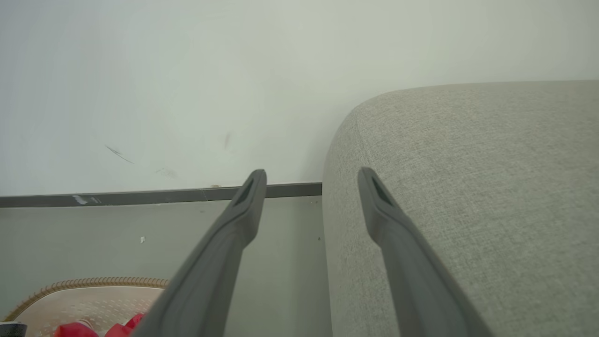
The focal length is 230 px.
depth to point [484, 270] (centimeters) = 11.4
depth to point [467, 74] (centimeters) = 36.8
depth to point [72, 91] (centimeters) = 39.3
